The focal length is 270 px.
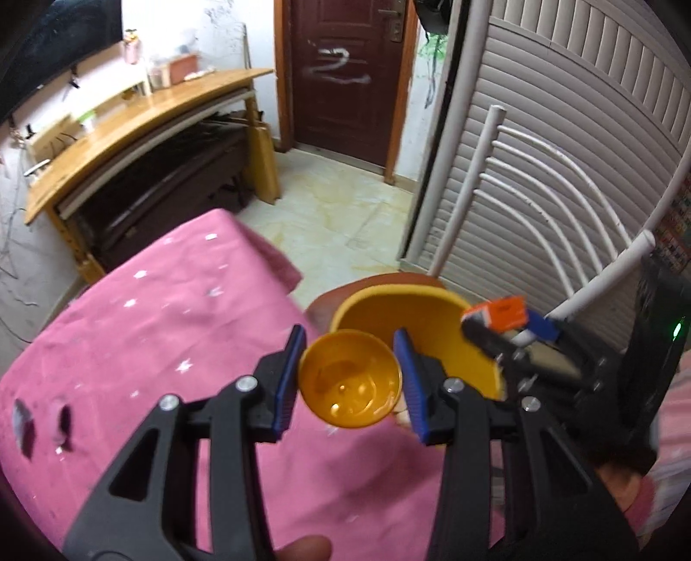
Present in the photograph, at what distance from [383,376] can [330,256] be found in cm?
113.8

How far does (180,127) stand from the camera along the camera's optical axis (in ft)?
2.327

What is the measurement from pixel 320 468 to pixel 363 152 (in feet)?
5.670

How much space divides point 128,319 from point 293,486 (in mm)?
203

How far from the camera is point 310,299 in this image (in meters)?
1.086

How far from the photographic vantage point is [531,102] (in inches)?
17.90

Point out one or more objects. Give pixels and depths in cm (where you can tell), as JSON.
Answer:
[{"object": "pink table", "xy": [143, 328], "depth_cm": 18.0}, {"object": "yellow bin", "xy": [415, 324], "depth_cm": 41.0}, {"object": "box", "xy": [503, 312], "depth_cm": 16.6}, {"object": "small orange plastic cup", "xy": [350, 385], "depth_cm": 10.8}, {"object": "slatted shutter", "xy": [562, 130]}]

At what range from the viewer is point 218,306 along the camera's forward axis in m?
0.201

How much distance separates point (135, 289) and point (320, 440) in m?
0.222

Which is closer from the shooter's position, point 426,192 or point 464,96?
point 464,96

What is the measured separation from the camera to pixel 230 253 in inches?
9.24

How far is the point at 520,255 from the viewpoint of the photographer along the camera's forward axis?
78.2 cm

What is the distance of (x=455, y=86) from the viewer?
53.7 cm

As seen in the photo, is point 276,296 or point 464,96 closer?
point 276,296

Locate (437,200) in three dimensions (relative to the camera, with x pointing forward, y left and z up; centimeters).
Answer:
(83.1, -29.1, 24.0)

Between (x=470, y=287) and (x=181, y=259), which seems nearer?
(x=181, y=259)

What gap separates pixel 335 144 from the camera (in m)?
1.666

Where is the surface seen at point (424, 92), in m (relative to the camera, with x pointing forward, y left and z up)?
(1.084, -0.380, 0.913)
